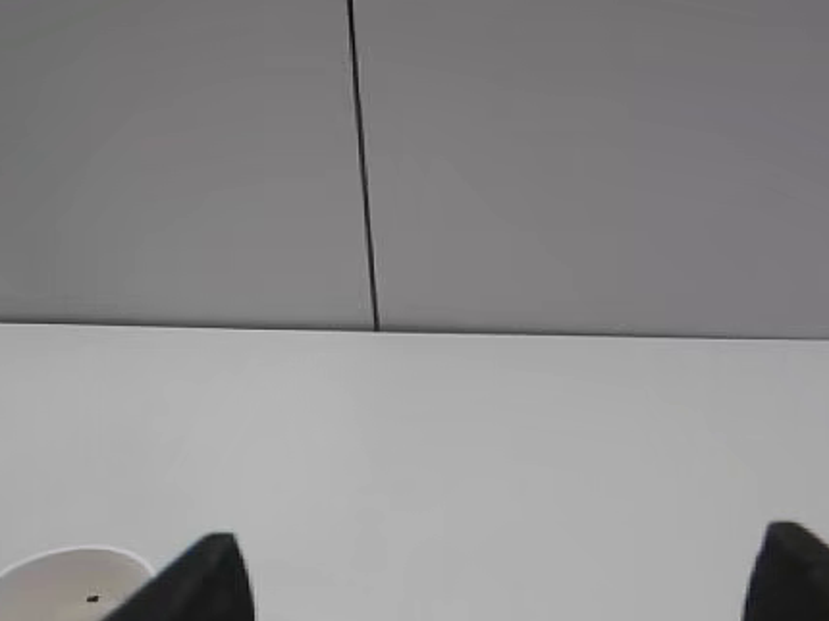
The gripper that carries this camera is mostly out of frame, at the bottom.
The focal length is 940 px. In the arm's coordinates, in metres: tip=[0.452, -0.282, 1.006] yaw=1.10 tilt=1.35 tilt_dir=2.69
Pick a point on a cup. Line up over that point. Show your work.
Cup: at (29, 610)
Spot straight below the gripper: below the image
Gap right in the image: about -0.179 m
Gap up in the image: about 0.153 m
Image right, in the arm's axes = (cos(yaw), sin(yaw)) = (cos(1.10), sin(1.10)) = (0.454, 0.891)
Image up, in the arm's axes = (-sin(yaw), cos(yaw)) = (-0.891, 0.454)
Move = gap right * image right + gap up * image up = -0.179 * (0.454, 0.891) + 0.153 * (-0.891, 0.454) = (-0.218, -0.090) m
Target = tip + move = (0.452, -0.282) + (-0.218, -0.090) = (0.234, -0.372) m
Distance to move = sqrt((-0.218)^2 + (-0.090)^2) = 0.236 m
Lined up already (within 0.02 m)? 0.236 >= 0.02, so no
